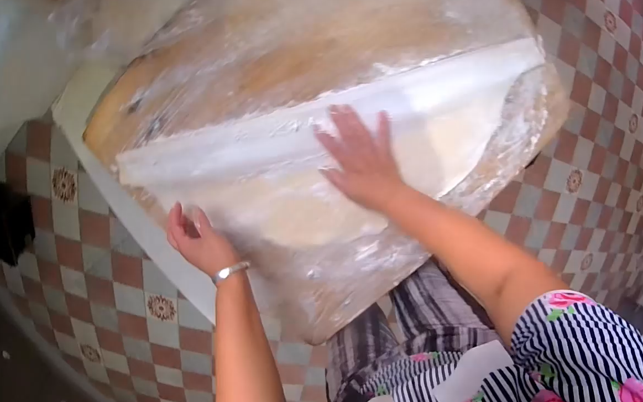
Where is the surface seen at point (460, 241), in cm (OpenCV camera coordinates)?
(17.2, 5.3, 39.9)

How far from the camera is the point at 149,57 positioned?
1.408ft

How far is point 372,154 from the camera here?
49.0 cm

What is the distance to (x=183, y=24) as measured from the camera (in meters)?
0.41

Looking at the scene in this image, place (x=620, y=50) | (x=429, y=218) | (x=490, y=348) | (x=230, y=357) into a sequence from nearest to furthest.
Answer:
(x=490, y=348) < (x=230, y=357) < (x=429, y=218) < (x=620, y=50)

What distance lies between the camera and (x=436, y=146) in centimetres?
53.2

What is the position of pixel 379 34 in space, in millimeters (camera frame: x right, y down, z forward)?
(83, -251, 464)

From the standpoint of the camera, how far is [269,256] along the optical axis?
0.57m

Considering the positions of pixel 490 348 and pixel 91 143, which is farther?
pixel 91 143

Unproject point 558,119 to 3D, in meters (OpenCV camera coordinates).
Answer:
(0.485, -0.162, 0.562)

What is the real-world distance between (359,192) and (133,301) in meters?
1.14

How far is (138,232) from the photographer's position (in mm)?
548

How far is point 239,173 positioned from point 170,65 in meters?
0.20

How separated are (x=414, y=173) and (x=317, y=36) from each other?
270 mm

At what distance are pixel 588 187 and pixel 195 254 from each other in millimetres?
1796

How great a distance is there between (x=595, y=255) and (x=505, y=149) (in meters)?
1.70

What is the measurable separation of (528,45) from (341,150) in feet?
1.32

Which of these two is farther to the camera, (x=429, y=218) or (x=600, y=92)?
(x=600, y=92)

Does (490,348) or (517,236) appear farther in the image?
(517,236)

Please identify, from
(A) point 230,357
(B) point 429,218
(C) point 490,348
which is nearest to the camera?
(C) point 490,348

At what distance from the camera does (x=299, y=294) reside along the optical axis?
23.70 inches

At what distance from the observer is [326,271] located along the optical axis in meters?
0.59

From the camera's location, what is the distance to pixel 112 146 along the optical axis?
0.47 m
